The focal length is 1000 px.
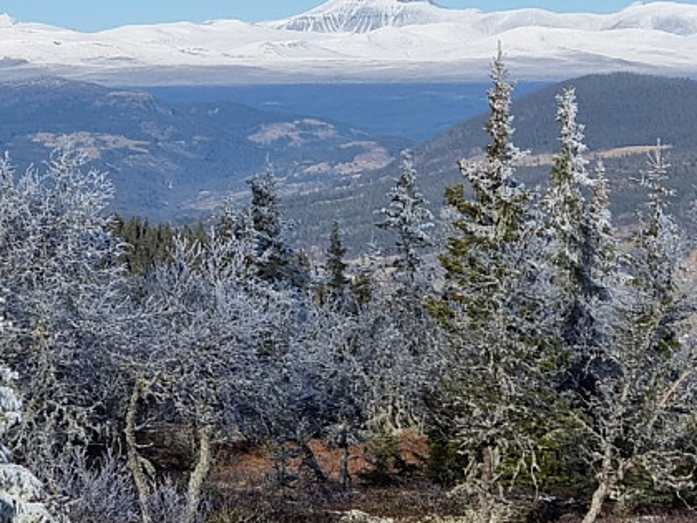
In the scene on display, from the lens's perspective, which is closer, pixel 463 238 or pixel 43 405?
pixel 43 405

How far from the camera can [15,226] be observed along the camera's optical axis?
2036 cm

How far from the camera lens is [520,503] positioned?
28.9 metres

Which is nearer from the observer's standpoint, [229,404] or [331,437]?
[229,404]

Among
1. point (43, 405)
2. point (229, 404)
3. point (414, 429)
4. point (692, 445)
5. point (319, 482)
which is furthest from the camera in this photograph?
point (414, 429)

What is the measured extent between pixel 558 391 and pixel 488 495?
4749 mm

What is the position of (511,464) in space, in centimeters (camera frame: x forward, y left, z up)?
(2553, -409, -510)

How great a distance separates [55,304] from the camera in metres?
19.4

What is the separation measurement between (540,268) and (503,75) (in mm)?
5268

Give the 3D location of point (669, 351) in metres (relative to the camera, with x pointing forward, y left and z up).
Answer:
(24.84, -7.77, -2.18)

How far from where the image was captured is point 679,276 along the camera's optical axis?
26066 mm

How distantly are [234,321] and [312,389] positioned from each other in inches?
571

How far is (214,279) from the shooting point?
2526cm

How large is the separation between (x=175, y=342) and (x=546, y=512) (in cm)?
1452

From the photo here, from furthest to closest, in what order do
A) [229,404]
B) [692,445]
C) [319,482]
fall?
[319,482] > [692,445] > [229,404]

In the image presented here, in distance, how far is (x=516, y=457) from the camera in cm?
2618

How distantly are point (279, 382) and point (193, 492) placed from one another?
218 inches

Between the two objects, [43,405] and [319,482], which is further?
[319,482]

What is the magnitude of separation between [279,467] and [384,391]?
14482 millimetres

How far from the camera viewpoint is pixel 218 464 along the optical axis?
4349cm

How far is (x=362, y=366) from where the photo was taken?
43.5 metres

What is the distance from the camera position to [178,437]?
120ft

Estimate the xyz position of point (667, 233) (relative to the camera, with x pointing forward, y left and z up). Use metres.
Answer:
(25.75, -8.01, 0.71)
